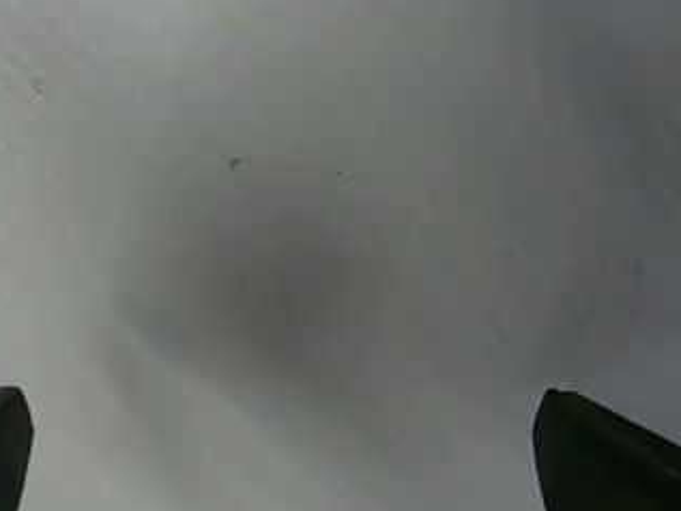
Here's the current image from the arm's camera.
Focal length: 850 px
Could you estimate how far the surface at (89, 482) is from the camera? ~0.200 meters
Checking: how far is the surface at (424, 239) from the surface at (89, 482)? ~0.109 meters
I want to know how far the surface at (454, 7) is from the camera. ~0.125 meters
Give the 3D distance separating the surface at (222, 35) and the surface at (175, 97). ~0.014 meters
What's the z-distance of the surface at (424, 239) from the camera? ~0.147 meters
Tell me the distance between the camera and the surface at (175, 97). ~0.140 meters
